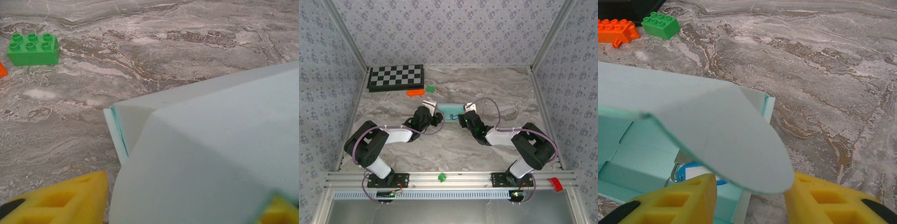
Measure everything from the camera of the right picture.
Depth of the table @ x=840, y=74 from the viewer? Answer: 218 millimeters.
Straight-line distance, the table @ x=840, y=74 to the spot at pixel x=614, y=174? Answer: 264 millimeters.
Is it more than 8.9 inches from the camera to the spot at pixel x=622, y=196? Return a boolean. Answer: False
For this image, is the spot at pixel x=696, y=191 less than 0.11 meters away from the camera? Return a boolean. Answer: True
